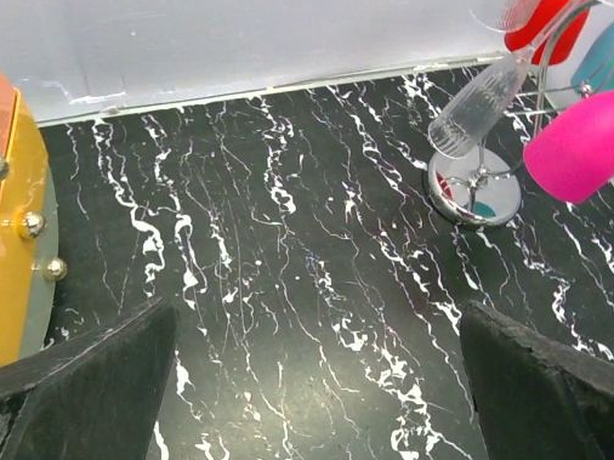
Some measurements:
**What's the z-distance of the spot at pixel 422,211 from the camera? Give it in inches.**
~25.4 inches

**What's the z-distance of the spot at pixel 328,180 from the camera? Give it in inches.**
~25.3 inches

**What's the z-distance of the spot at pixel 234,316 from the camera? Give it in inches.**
~20.4 inches

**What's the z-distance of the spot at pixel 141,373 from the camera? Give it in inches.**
~4.8 inches

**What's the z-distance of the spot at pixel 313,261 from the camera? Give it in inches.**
~22.6 inches

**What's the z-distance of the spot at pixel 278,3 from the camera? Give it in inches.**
~24.8 inches

